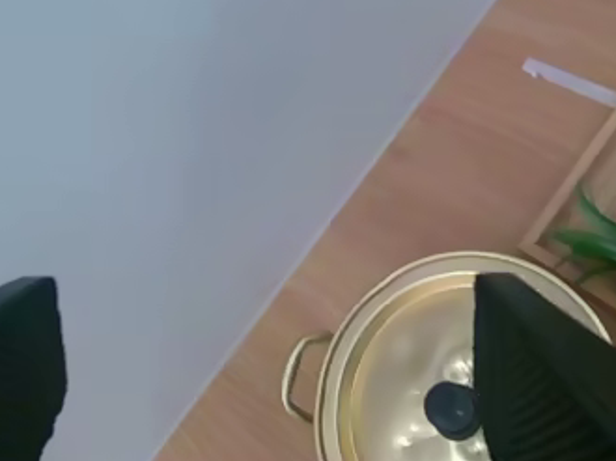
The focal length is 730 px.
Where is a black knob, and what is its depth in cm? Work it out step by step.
Position in the image: (448, 404)
Edges: (451, 381), (451, 439)
Apparent size = 439 − 381 = 58 px
Physical size ≈ 2.6 cm
Depth = focal length × physical size ÷ apparent size = 730 × 2.6 ÷ 58 = 32.7 cm
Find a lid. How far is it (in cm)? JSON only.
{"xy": [402, 452], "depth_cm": 36.9}
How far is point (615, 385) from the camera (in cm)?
7.4
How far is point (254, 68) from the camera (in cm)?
44.4
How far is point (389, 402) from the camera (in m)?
0.386
